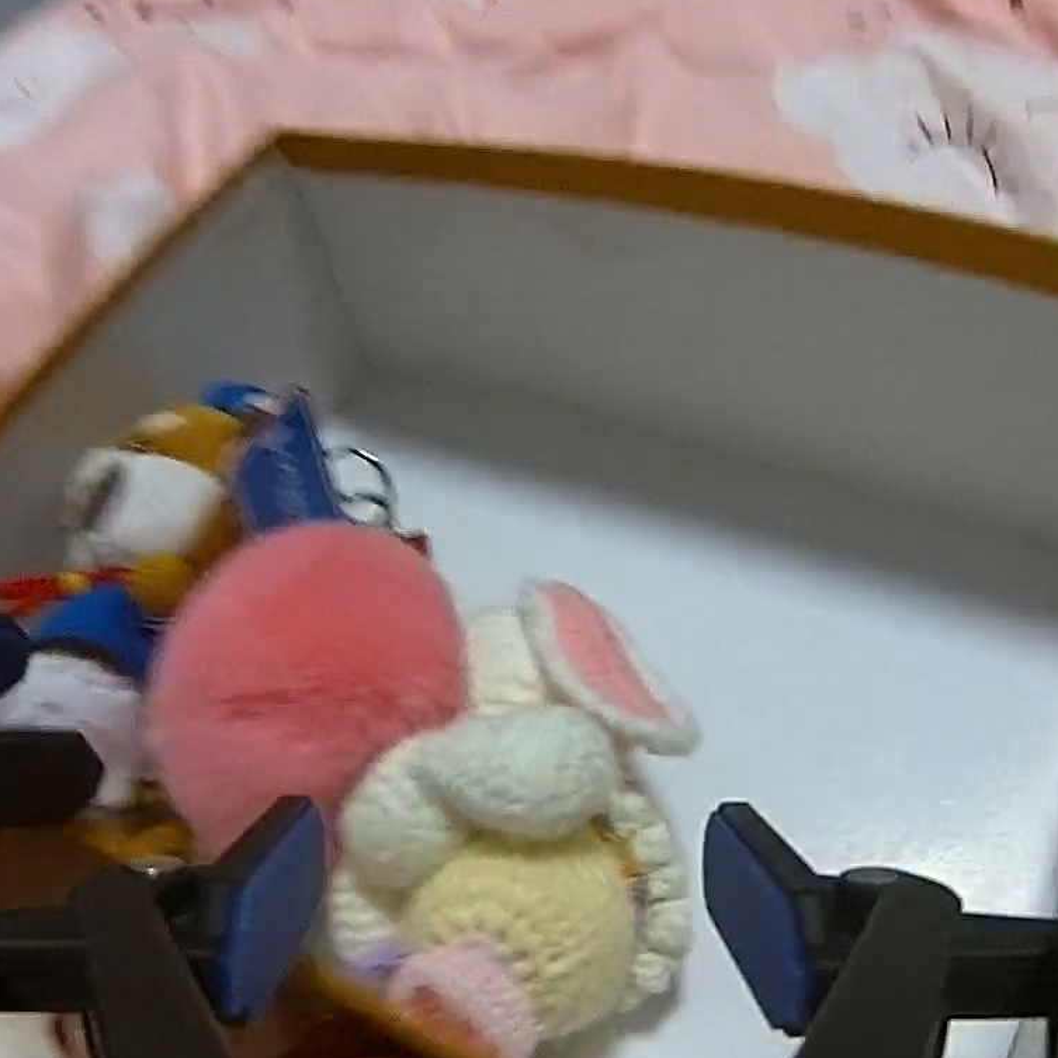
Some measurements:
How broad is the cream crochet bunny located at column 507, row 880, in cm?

About 7.6 cm across.

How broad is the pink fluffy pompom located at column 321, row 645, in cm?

About 7.6 cm across.

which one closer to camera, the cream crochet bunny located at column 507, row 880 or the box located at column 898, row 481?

The cream crochet bunny is nearer.

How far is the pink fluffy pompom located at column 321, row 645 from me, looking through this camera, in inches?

8.9 in from the camera.

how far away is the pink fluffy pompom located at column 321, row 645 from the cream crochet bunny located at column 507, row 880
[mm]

They're about 64 mm apart.

